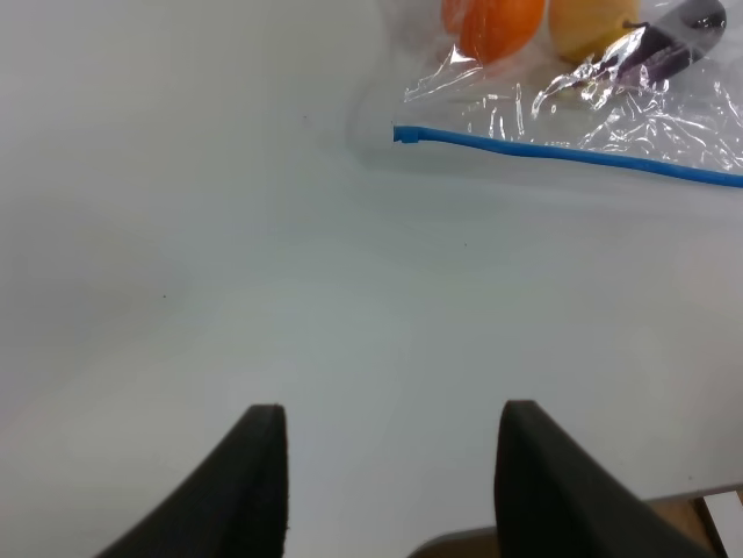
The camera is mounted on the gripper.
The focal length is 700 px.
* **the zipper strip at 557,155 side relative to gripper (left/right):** right
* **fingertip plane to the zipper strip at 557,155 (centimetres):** 40.4
